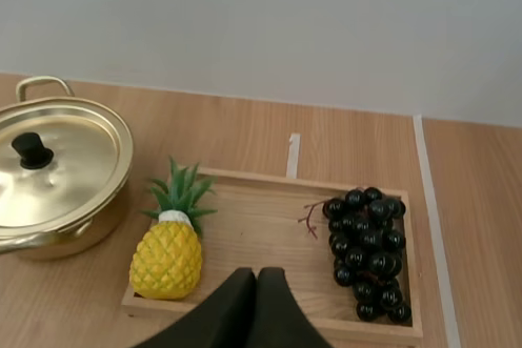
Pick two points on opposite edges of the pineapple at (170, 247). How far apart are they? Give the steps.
Real size ≈ 12.1 cm
Endpoints: (158, 299), (188, 171)
Apparent size = √((188 − 158)² + (299 − 171)²) = 131 px
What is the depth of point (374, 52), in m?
0.494
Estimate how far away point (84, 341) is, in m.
0.351
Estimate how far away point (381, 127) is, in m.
0.546
